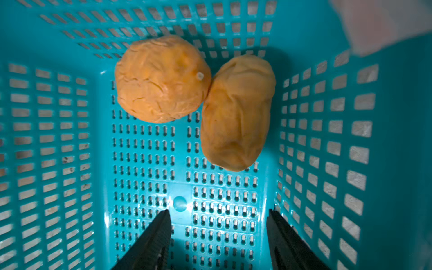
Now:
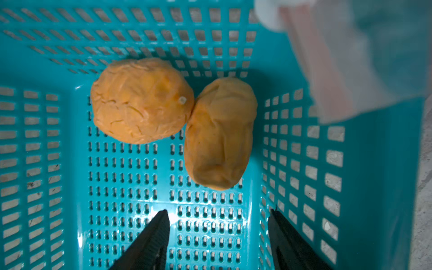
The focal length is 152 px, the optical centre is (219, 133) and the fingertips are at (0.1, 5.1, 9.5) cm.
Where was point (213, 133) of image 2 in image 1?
[230, 109]
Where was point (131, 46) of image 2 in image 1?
[151, 25]
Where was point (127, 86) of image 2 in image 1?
[148, 63]
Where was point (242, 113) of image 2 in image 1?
[260, 88]
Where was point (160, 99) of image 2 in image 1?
[179, 74]
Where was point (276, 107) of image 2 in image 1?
[296, 85]
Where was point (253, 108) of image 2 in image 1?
[271, 84]
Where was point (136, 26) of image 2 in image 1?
[156, 2]
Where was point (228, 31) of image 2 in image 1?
[247, 3]
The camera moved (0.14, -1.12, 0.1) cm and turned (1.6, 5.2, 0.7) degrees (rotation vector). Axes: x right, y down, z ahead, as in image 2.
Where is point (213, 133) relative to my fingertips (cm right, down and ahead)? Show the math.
Match in image 1: (230, 109)
Lens distortion: small, but non-square pixels can throw off triangulation
Estimated depth ≈ 10.6 cm
Right of the camera = (x - centre x) · depth / focal length = (213 - 219) · 10.6 / 152 = -0.4 cm
Down from the camera = (y - centre y) · depth / focal length = (133 - 133) · 10.6 / 152 = 0.0 cm
Offset = (right, down, depth) - fingertips = (-0.4, 0.0, 10.6) - (0.1, 5.1, 9.5) = (-0.5, -5.1, 1.1) cm
Is that point where the fingertips would close? no
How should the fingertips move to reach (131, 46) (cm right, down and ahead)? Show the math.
Match in image 1: (151, 25)
Lens distortion: small, but non-square pixels can throw off triangulation
Estimated depth ≈ 11.3 cm
Right of the camera ≈ -6.6 cm
Down from the camera ≈ -6.1 cm
Offset = (right, down, depth) - fingertips = (-6.6, -6.1, 11.3) - (0.1, 5.1, 9.5) = (-6.7, -11.2, 1.8) cm
Is that point where the fingertips would close? no
